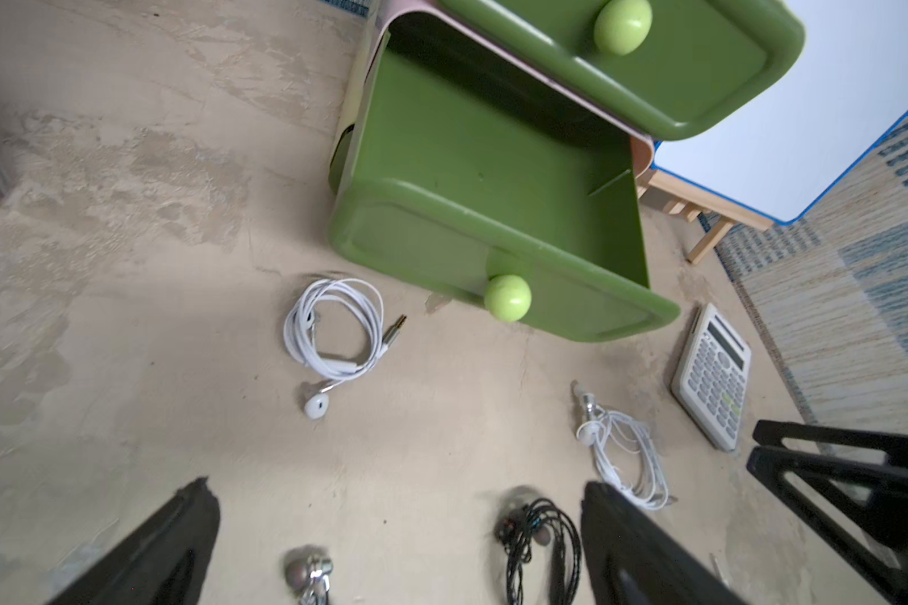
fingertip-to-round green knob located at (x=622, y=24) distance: 20.1 cm
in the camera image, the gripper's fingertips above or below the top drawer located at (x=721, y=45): below
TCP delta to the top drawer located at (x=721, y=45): right by 15.0 cm, then up by 10.2 cm, then forward by 14.4 cm
